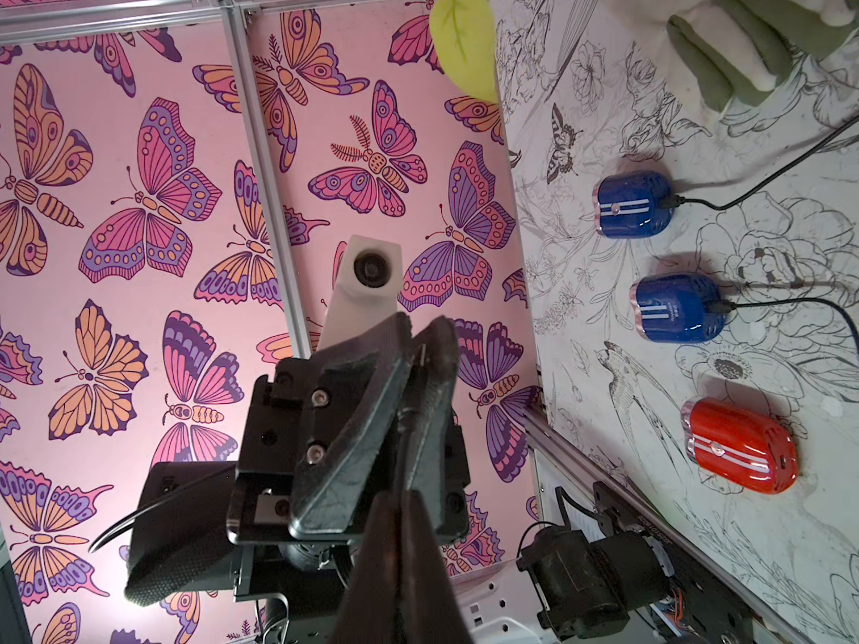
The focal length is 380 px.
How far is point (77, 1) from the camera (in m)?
0.561
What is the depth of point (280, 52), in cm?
63.4
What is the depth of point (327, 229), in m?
0.670
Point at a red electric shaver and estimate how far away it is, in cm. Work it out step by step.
Position in the image: (740, 455)
Edges: (727, 479), (750, 410)
Apparent size = √((750 − 727)² + (479 − 410)²) = 73 px
Actual size ≈ 5.3 cm
Depth = focal length × actual size / apparent size = 380 × 5.3 / 73 = 27.6 cm
